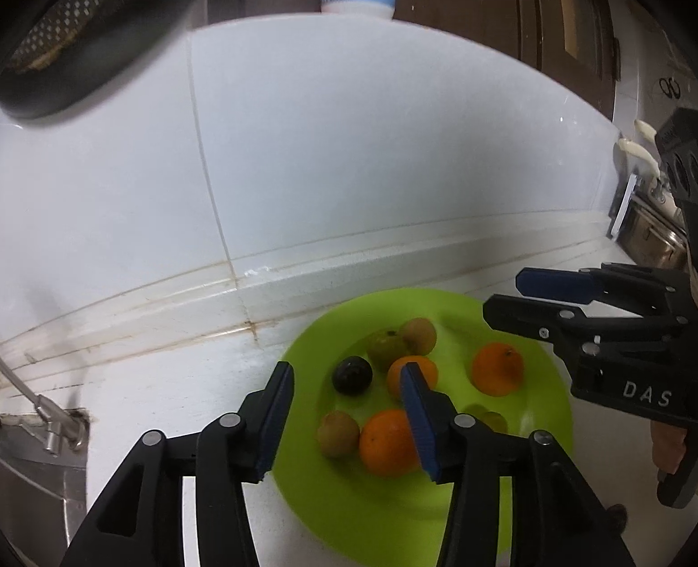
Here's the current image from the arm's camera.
<question>Check if the surface at (x=188, y=323) is closer to camera than the surface at (x=227, y=113). Yes or no?</question>
<answer>no</answer>
<question>Estimate the camera's range to the surface at (x=407, y=247). Reply in plain English.</question>
<answer>Judging by eye, the surface at (x=407, y=247) is 9.9 inches from the camera.</answer>
<question>what is distance between the surface at (x=188, y=323) and the surface at (x=407, y=247)
Reply in plain English.</question>
<answer>From the surface at (x=188, y=323) to the surface at (x=407, y=247) it is 8.3 inches.</answer>
<question>How far back from the lens is the surface at (x=398, y=380)? Reply in plain English.</question>
<answer>The surface at (x=398, y=380) appears at a camera distance of 6.4 inches.</answer>
<question>What distance is the surface at (x=534, y=165) from the camera at? Reply in plain English.</question>
<answer>The depth of the surface at (x=534, y=165) is 9.8 inches.</answer>
<question>Could you tell me how far apart the surface at (x=449, y=339) and the surface at (x=227, y=113) really are? Reply in plain English.</question>
<answer>The straight-line distance between the surface at (x=449, y=339) and the surface at (x=227, y=113) is 9.2 inches.</answer>
<question>please estimate depth for the surface at (x=449, y=339)
Reply in plain English.</question>
<answer>The camera sees the surface at (x=449, y=339) at a depth of 8.3 inches.</answer>
<question>Find the depth of the surface at (x=179, y=264). Reply in plain English.</question>
<answer>The picture puts the surface at (x=179, y=264) at a depth of 7.5 inches.</answer>
